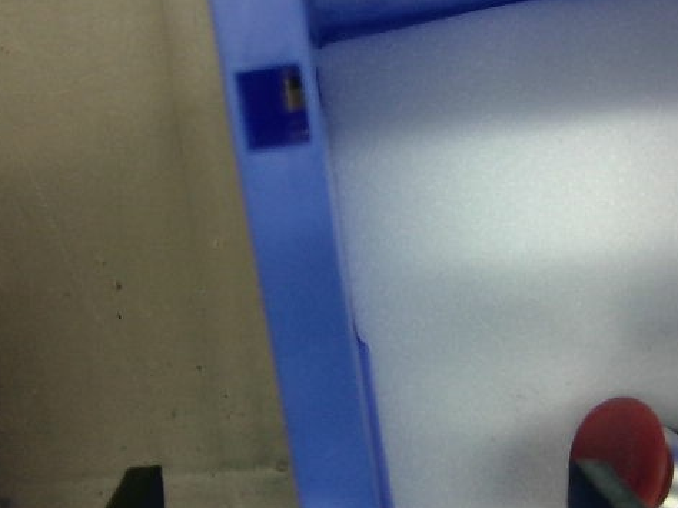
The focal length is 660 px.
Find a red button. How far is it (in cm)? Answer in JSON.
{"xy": [621, 444], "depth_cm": 19.6}
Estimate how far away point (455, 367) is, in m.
0.22
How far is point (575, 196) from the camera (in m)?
0.20
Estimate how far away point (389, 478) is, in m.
0.23
